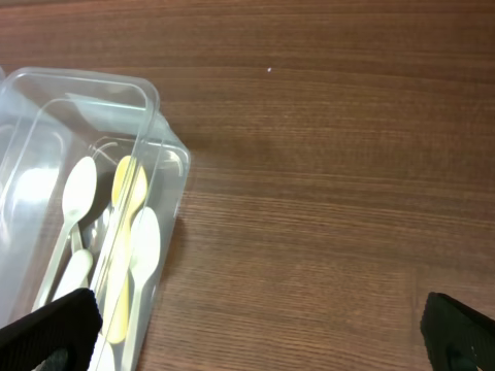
Input: From the fingertips, how far forward (along the gripper axis) is the spoon at <80, 183>?
a: 8.0 inches
b: 3.7 inches
Output: a
Input: Is the container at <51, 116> less than 6 inches away from the gripper tips or not?
a: Yes
b: No
Output: b
Input: The spoon at <80, 183>: left or right of the hand?
a: right
b: left
Output: b
